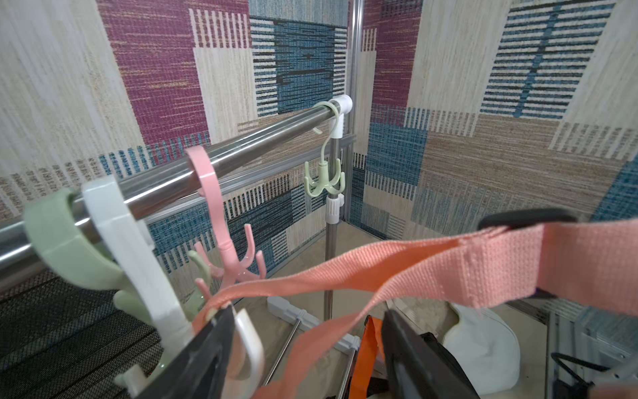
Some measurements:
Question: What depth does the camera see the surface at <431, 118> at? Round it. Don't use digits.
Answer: Seventy-two centimetres

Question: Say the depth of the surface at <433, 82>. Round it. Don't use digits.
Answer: Sixty-eight centimetres

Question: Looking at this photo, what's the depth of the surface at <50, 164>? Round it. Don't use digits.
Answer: Thirty-three centimetres

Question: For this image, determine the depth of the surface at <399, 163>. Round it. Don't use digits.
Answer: Eighty-five centimetres

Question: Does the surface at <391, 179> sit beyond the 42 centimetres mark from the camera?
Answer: Yes

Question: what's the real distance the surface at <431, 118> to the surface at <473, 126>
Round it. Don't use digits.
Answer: Twelve centimetres

